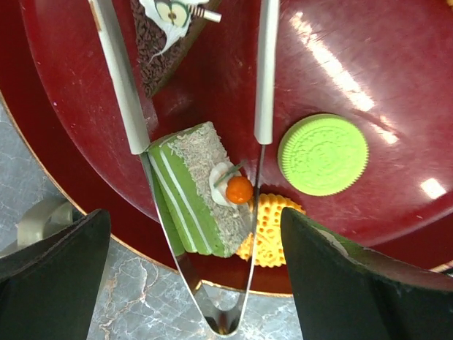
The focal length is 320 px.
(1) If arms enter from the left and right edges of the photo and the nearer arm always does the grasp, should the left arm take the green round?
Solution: no
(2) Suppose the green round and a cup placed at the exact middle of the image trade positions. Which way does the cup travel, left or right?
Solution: right
